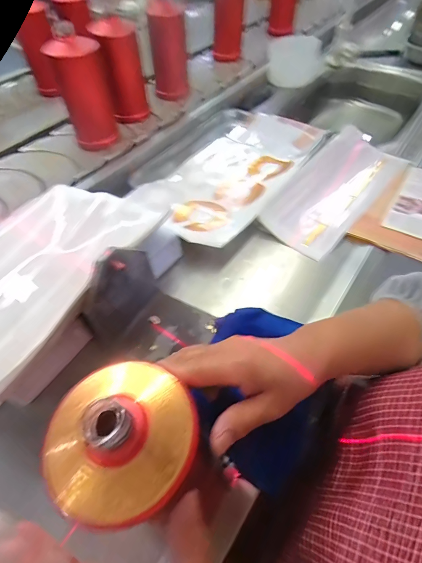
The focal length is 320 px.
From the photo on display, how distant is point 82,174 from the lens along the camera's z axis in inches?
23.33

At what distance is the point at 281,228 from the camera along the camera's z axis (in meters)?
0.501

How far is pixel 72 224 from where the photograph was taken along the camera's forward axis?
446 millimetres

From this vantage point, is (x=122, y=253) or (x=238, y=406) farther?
(x=122, y=253)

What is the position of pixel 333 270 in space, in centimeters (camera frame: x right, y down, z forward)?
(17.8, -1.6, 46.0)

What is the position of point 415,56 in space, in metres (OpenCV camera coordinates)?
(0.593, -0.651, 0.913)

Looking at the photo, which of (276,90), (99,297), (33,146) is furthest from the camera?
(276,90)

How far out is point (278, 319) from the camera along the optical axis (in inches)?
14.39

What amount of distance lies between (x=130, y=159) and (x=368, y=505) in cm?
62.4

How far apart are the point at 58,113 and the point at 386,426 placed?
807 mm

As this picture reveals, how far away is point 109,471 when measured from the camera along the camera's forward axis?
0.167 metres

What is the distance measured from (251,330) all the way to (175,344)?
0.308 feet

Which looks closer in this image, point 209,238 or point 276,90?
point 209,238

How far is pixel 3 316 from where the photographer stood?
14.58 inches

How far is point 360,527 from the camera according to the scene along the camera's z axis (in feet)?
0.708

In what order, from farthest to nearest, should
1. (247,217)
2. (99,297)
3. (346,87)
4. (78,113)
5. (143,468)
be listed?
1. (346,87)
2. (78,113)
3. (247,217)
4. (99,297)
5. (143,468)

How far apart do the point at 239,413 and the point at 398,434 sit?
115 mm

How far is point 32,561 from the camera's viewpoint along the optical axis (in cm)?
16.2

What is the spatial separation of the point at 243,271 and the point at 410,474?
0.307m

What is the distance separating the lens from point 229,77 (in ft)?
2.741

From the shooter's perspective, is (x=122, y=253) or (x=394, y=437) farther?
(x=122, y=253)

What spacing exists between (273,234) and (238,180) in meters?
0.156

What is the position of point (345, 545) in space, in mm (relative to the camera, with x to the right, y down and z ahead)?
(93, 181, 217)
